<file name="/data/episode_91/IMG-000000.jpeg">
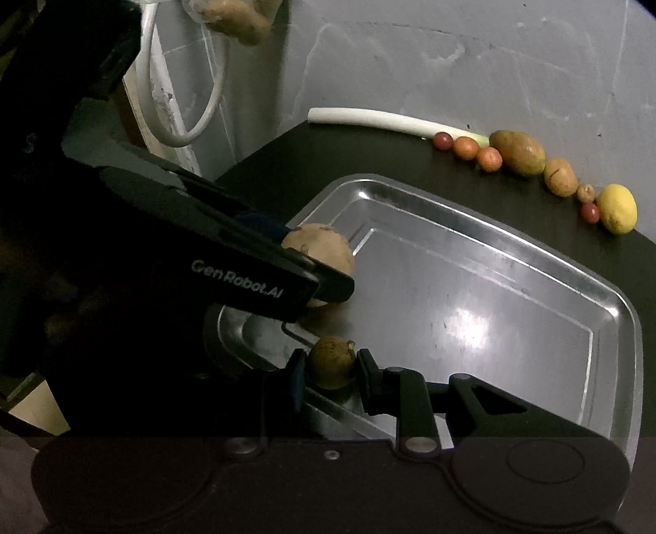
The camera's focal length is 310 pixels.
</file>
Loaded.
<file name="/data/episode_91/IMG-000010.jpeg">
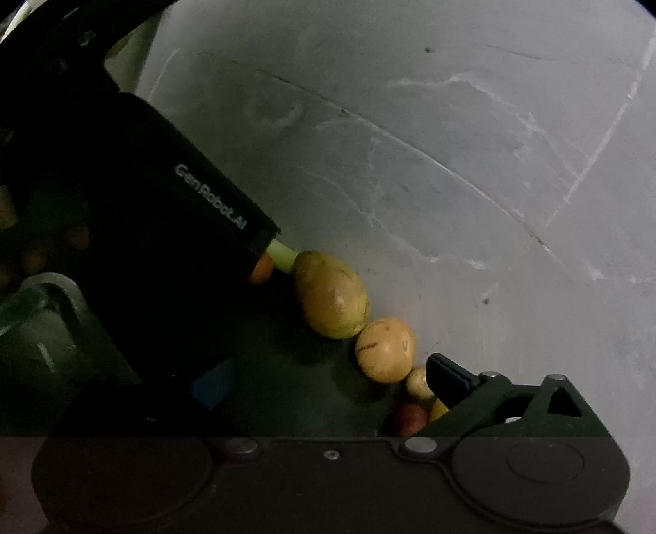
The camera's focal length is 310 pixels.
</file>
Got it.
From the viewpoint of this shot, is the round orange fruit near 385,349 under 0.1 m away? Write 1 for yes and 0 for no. 0
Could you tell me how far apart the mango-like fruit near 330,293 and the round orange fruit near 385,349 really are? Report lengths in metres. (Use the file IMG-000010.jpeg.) 0.052
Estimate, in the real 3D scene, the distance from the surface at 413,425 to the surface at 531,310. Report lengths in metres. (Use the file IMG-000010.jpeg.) 0.110
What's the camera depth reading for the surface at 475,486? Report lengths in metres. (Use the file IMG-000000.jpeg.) 0.040
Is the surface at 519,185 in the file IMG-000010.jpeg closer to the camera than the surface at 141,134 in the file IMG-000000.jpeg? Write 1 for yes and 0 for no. 1
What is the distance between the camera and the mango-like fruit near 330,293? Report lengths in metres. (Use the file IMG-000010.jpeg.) 0.196
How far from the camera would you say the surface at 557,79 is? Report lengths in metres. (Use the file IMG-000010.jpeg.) 0.103
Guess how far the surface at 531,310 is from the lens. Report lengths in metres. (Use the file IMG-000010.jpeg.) 0.171
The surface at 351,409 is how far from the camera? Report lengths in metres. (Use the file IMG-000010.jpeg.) 0.190
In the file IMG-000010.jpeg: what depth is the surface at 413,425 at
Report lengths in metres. 0.181
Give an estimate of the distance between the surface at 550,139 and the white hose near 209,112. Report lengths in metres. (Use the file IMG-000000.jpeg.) 0.485
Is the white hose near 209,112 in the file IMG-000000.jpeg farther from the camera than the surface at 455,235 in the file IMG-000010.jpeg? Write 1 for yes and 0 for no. 1
